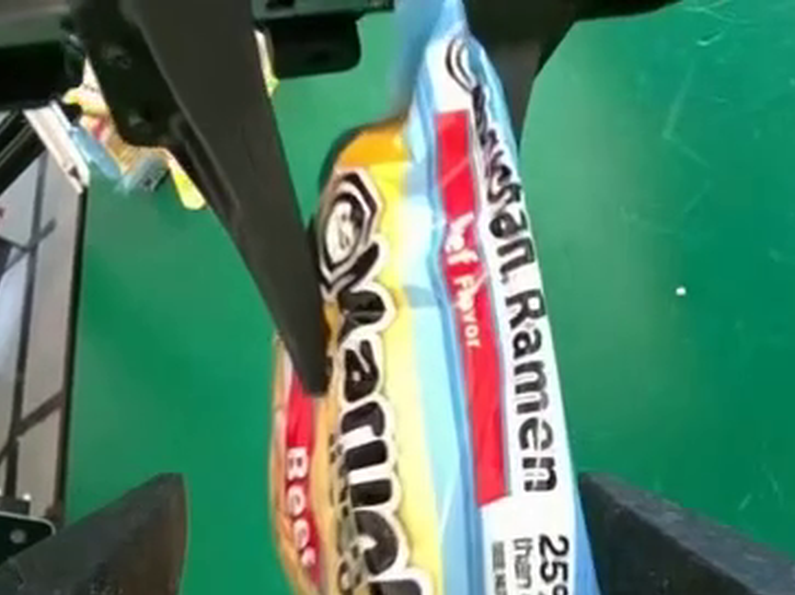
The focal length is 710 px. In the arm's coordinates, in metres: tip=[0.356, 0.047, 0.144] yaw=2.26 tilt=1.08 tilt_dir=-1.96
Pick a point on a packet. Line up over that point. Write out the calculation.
Packet: at (432, 375)
Going straight down, the gripper lands at: (396, 513)
Error right in the picture ≈ 0.015 m
Error up in the picture ≈ 0.012 m
Picture right, in the arm's axes = (cos(yaw), sin(yaw)) = (cos(2.26), sin(2.26)) = (-0.636, 0.772)
Picture up, in the arm's axes = (-sin(yaw), cos(yaw)) = (-0.772, -0.636)
Move = error right × picture right + error up × picture up = 0.015 × (-0.636, 0.772) + 0.012 × (-0.772, -0.636) = (-0.019, 0.004) m
New position = tip + move = (0.356, 0.047) + (-0.019, 0.004) = (0.337, 0.051) m
Length of the move = √((-0.019)² + 0.004²) = 0.019 m
Lined up before the move (within 0.02 m)? 0.019 < 0.02, so yes
